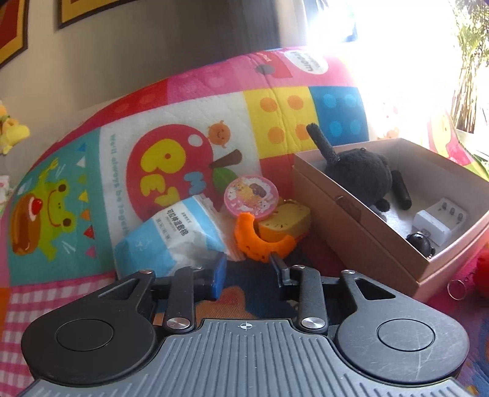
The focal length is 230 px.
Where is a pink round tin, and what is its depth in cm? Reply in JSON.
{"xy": [251, 198], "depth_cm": 22.9}
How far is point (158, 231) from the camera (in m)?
0.20
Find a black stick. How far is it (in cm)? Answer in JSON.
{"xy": [402, 192], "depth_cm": 25.1}
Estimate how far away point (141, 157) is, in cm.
25.2
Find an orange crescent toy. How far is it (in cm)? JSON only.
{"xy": [259, 244], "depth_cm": 19.5}
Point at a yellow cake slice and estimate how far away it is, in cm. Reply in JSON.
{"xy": [284, 220], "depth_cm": 21.6}
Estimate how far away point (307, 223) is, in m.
0.22
